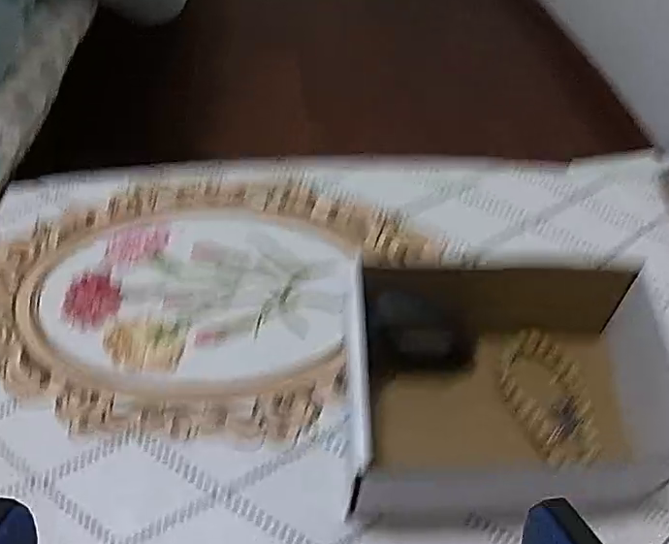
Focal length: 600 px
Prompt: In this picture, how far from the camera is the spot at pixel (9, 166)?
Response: 51.7 centimeters

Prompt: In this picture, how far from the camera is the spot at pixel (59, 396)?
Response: 32.8 centimeters

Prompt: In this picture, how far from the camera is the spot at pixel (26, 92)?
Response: 57.6 centimeters

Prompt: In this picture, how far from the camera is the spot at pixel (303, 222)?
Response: 42.9 centimeters

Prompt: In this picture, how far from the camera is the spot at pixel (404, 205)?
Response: 44.4 centimeters

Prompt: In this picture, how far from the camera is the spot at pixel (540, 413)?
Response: 33.4 centimeters

